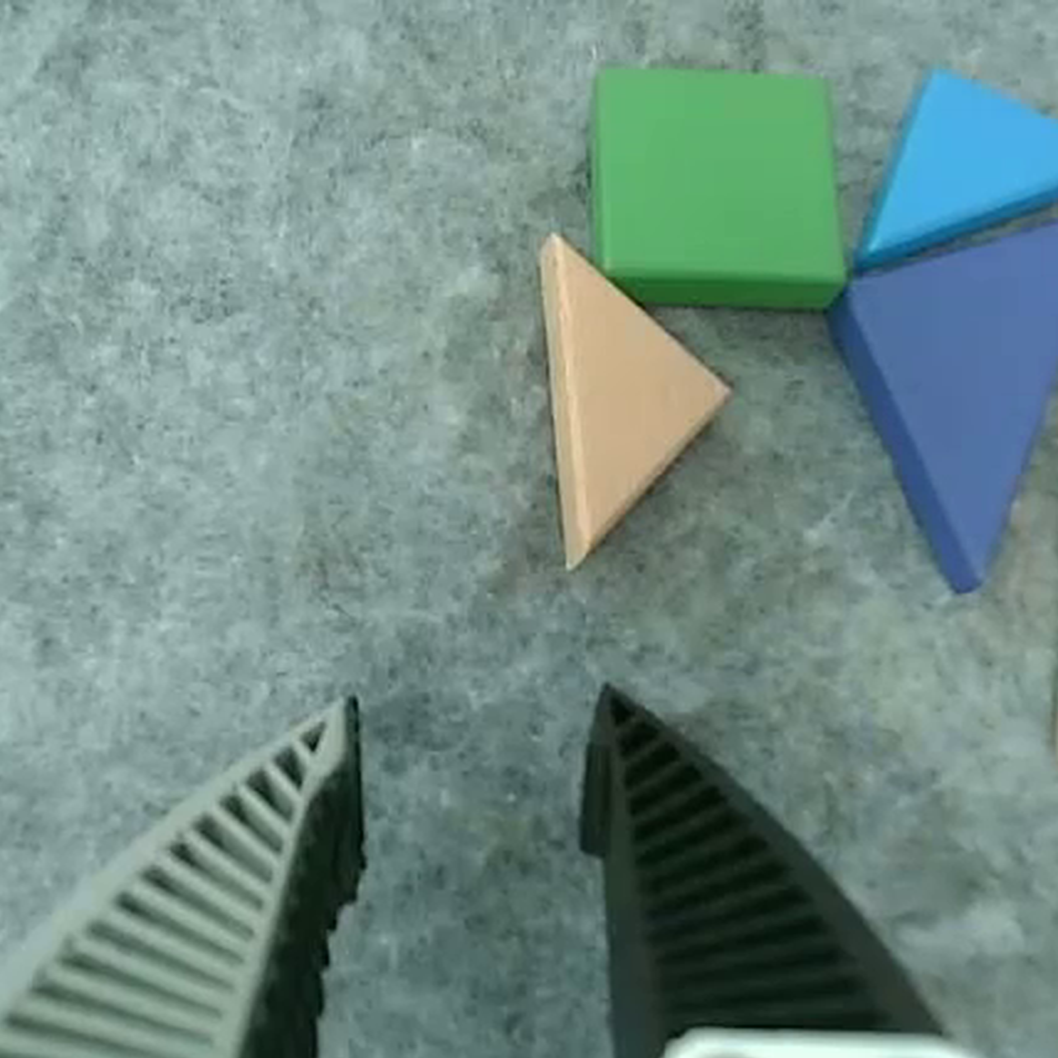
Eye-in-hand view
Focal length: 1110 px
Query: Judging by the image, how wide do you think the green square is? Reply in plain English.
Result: Approximately 0.035 m.
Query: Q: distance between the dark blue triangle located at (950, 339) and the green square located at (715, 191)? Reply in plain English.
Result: Straight line: 0.040 m.
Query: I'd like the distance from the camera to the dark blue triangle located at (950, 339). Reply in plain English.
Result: I'd estimate 0.162 m.
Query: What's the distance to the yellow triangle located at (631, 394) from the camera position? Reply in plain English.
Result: About 0.153 m from the camera.
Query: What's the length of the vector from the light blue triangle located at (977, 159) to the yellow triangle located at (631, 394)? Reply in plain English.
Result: About 0.067 m, straight-line.
